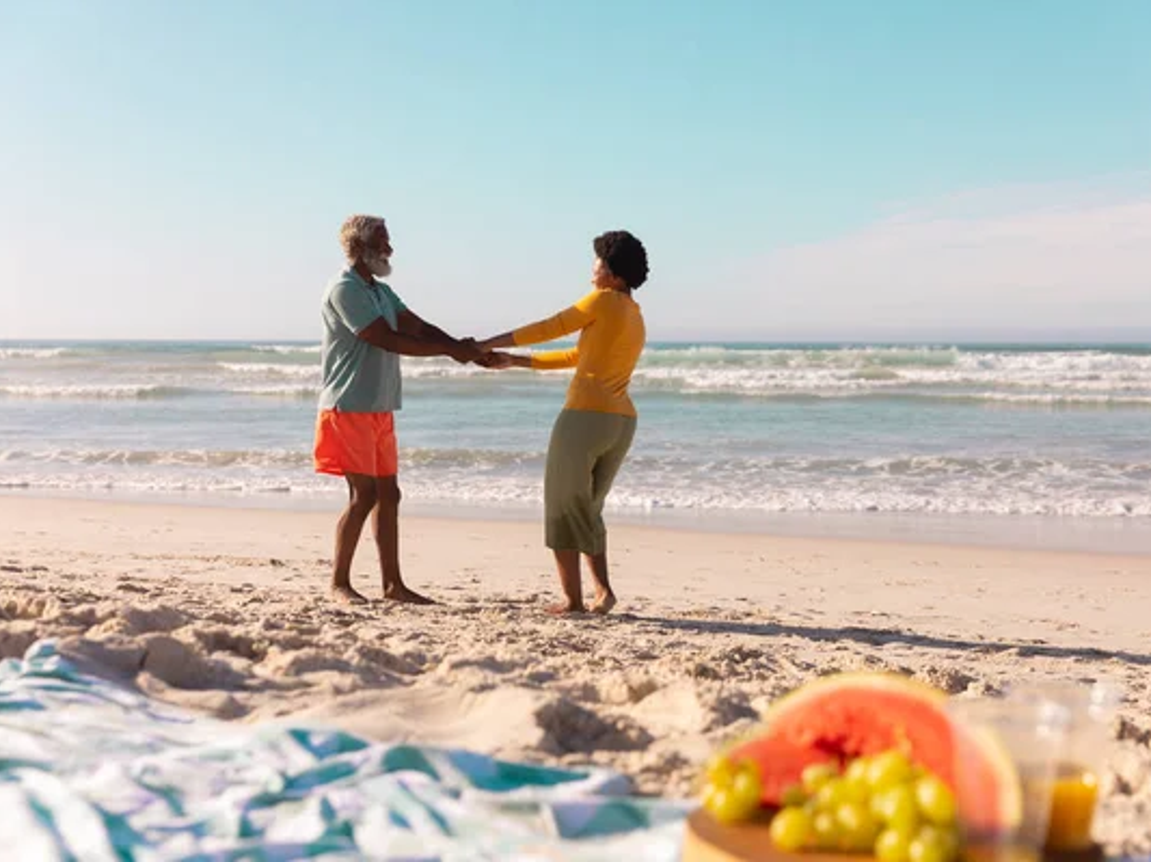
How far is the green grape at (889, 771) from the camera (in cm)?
209.4
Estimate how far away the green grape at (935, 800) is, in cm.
200.6
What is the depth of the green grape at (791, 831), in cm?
211.5
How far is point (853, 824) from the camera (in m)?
2.08
